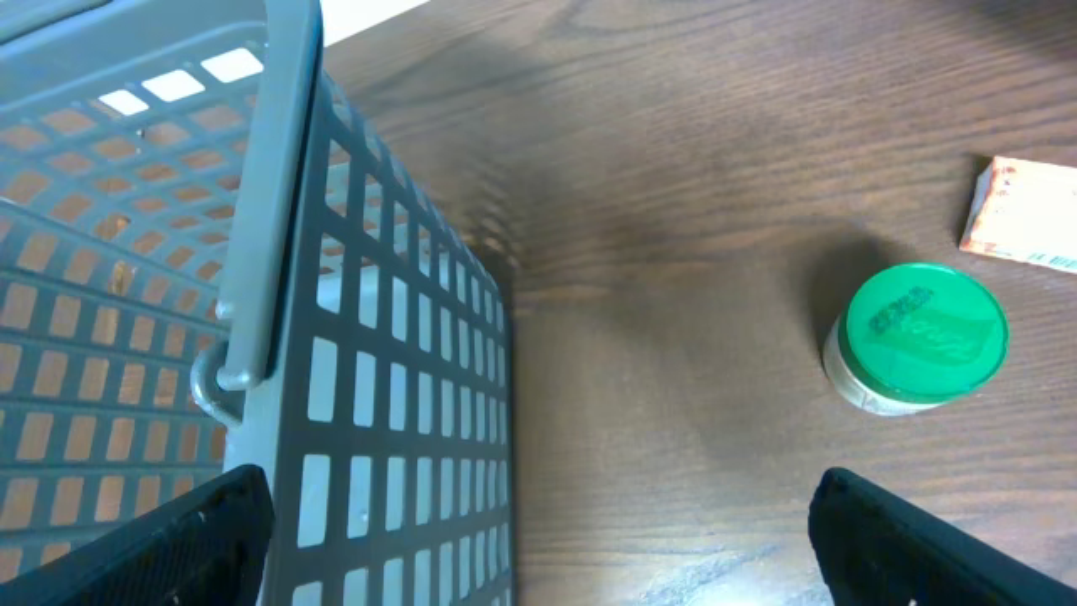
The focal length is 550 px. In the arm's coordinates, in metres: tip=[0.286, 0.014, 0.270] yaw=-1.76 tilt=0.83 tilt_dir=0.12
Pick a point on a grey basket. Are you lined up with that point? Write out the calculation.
Grey basket: at (349, 377)
Going straight down, the gripper lands at: (678, 489)
Gap right in the picture ≈ -0.085 m
Gap up in the picture ≈ 0.036 m
Picture right, in the arm's axes = (cos(yaw), sin(yaw)) = (cos(-1.76), sin(-1.76)) = (-0.188, -0.982)
Picture up, in the arm's axes = (-sin(yaw), cos(yaw)) = (0.982, -0.188)
Move = gap right * picture right + gap up * picture up = -0.085 * (-0.188, -0.982) + 0.036 * (0.982, -0.188) = (0.051, 0.077) m
New position = tip + move = (0.286, 0.014) + (0.051, 0.077) = (0.337, 0.091) m
Distance to move = sqrt(0.051^2 + 0.077^2) = 0.092 m
Lined up (within 0.02 m)? 0.092 >= 0.02, so no
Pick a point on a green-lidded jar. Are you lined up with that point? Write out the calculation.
Green-lidded jar: at (917, 342)
Going straight down, the gripper lands at: (678, 489)
Gap right in the picture ≈ 0.121 m
Gap up in the picture ≈ 0.065 m
Picture right, in the arm's axes = (cos(yaw), sin(yaw)) = (cos(-1.76), sin(-1.76)) = (-0.188, -0.982)
Picture up, in the arm's axes = (-sin(yaw), cos(yaw)) = (0.982, -0.188)
Move = gap right * picture right + gap up * picture up = 0.121 * (-0.188, -0.982) + 0.065 * (0.982, -0.188) = (0.041, -0.131) m
New position = tip + move = (0.286, 0.014) + (0.041, -0.131) = (0.327, -0.117) m
Distance to move = sqrt(0.041^2 + (-0.131)^2) = 0.137 m
Lined up (within 0.02 m)? 0.137 >= 0.02, so no
